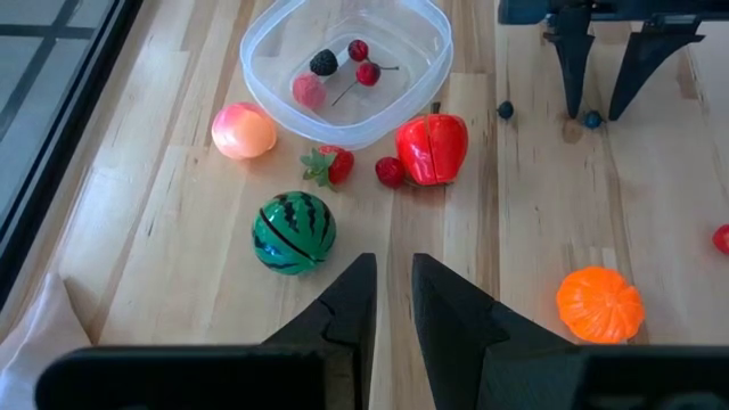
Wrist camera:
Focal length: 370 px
Q1. Which of the striped green ball at pixel (x=294, y=227) or the strawberry at pixel (x=330, y=161) sits with a smaller gap to the image's lower border?
A1. the striped green ball

Q2. To slide the orange ball at pixel (x=244, y=126) toward the centre of the photo, which side of it should you push on, left or right?
A2. left

Q3. From the camera's view, to which side is the gripper displaced from the strawberry at pixel (x=330, y=161), left or right?
A3. right

